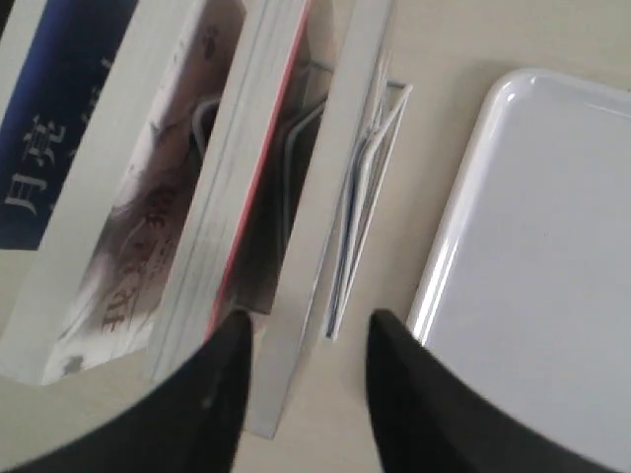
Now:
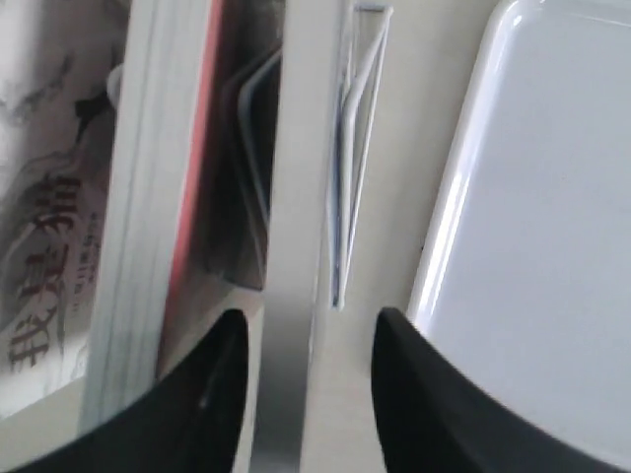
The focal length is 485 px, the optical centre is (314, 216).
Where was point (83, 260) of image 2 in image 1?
[161, 254]
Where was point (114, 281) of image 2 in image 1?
[214, 248]
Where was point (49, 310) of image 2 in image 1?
[132, 289]
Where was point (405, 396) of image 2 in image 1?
on the gripper
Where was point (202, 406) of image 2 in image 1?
on the gripper
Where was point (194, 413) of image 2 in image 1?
on the gripper
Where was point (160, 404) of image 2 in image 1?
on the gripper
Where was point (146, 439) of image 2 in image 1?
on the gripper
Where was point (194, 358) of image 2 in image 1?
on the gripper
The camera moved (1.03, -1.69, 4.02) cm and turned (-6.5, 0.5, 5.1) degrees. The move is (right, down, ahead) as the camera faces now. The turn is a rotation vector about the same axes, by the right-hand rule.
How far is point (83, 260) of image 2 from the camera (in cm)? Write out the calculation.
Match in image 1: (161, 254)
Lens distortion: small
Corrected for the turn = (161, 254) rotated by (6.5, -0.5, -5.1) degrees = (158, 213)
Shift in x = 158 - 83 = 75 px
Pixels from centre = 158 - 314 = -156 px
Depth = (focal length * move right - pixels from centre * move ahead) / shift = (485 * 1.03 - (-156) * 4.02) / 75 = (499.55 - (-627.12)) / 75 = 1126.67 / 75 = 15.0 cm
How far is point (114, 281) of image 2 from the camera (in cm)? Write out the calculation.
Match in image 1: (214, 248)
Lens distortion: small
Corrected for the turn = (214, 248) rotated by (6.5, -0.5, -5.1) degrees = (211, 202)
Shift in x = 211 - 114 = 97 px
Pixels from centre = 211 - 314 = -103 px
Depth = (focal length * move right - pixels from centre * move ahead) / shift = (485 * 1.03 - (-103) * 4.02) / 97 = (499.55 - (-414.06)) / 97 = 913.61 / 97 = 9.4 cm
